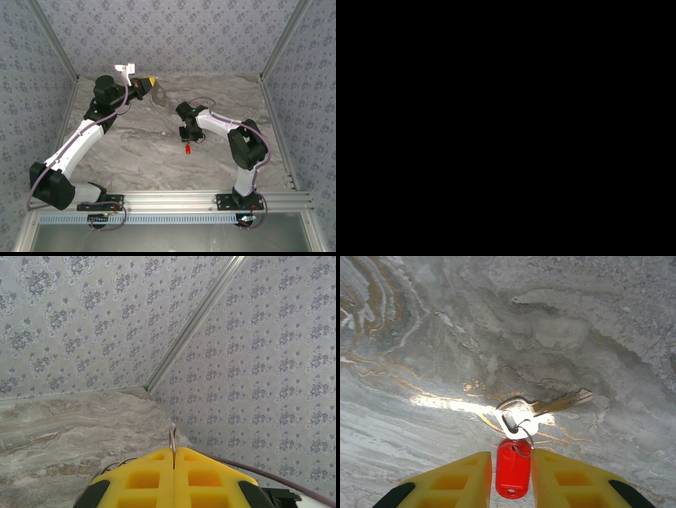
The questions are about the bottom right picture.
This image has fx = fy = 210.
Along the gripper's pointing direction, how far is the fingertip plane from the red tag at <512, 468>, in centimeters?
1.9 centimeters
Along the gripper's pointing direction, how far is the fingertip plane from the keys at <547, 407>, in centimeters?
2.8 centimeters
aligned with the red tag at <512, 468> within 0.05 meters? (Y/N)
Y
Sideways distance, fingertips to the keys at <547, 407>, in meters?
right: 0.020 meters
